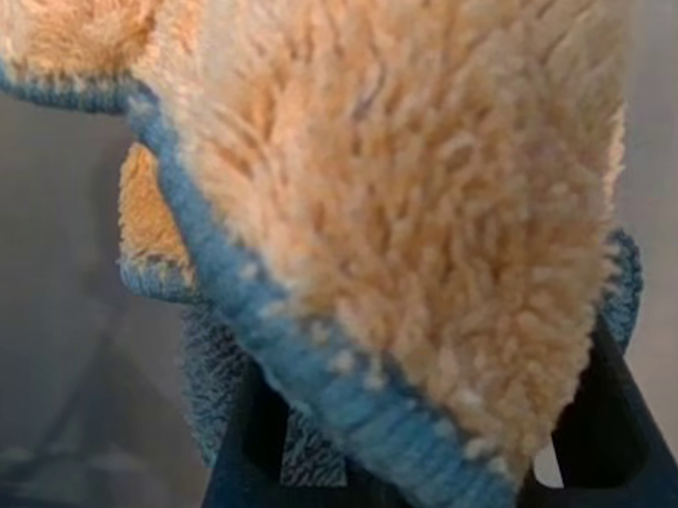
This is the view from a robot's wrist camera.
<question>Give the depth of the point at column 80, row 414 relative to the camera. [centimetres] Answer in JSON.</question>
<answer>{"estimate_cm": 50.4}</answer>
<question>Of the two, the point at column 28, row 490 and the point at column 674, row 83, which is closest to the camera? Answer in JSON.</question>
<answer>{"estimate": "point at column 674, row 83"}</answer>
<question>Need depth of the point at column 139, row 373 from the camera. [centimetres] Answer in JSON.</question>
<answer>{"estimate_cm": 49.1}</answer>
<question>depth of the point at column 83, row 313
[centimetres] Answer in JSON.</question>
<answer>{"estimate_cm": 47.6}</answer>
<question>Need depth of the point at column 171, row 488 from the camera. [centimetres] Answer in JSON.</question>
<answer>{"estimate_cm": 52.4}</answer>
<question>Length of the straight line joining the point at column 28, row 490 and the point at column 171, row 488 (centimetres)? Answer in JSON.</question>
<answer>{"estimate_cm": 7.7}</answer>
